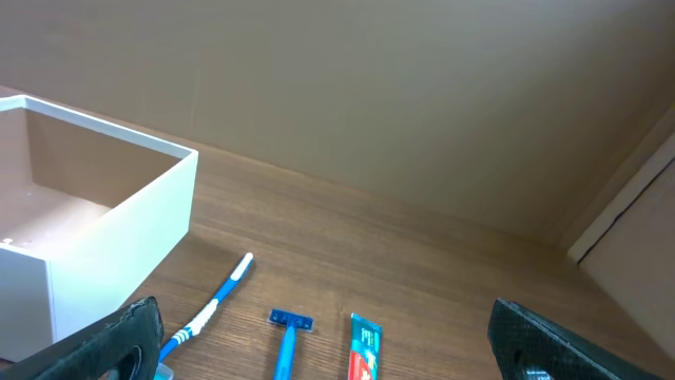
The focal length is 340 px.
With respect to the gripper, is the toothbrush seen at (193, 327) located on the left or on the right?
left
how much left or right till im lined up with the toothpaste
Use inches. Number only. Use signs: + is right.
1.2
How far in front of the tool tip does the toothbrush seen at (193, 327) sit along the gripper's pointing direction, ignoring sideways offset? Use inches. Number only.
5.1
How far does the TCP still need to travel forward to reach the level of the toothpaste? Use inches. Number only.
6.7
What vertical offset, in the gripper frame, lies between the toothpaste and the gripper's approach axis? Use inches. Number only. Use signs: + is down.
7.5
